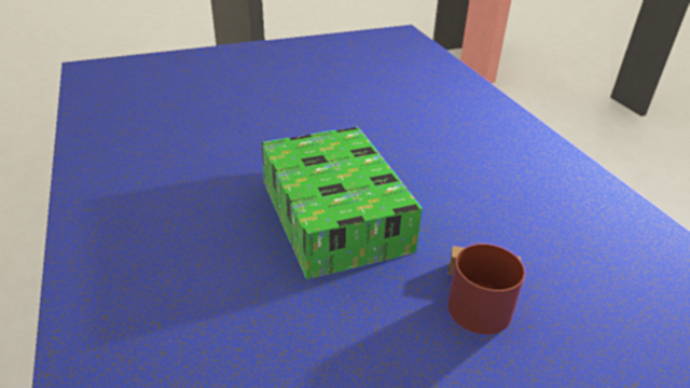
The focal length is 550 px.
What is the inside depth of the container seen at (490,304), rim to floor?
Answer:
60 millimetres.
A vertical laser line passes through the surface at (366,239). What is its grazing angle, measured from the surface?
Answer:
0°.
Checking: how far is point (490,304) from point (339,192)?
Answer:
229 millimetres.
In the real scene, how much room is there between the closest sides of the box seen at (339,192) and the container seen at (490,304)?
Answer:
77 millimetres.
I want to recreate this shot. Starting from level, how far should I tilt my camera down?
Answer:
36°.
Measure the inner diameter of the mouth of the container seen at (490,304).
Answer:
71 millimetres.
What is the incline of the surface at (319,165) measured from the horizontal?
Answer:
0°.
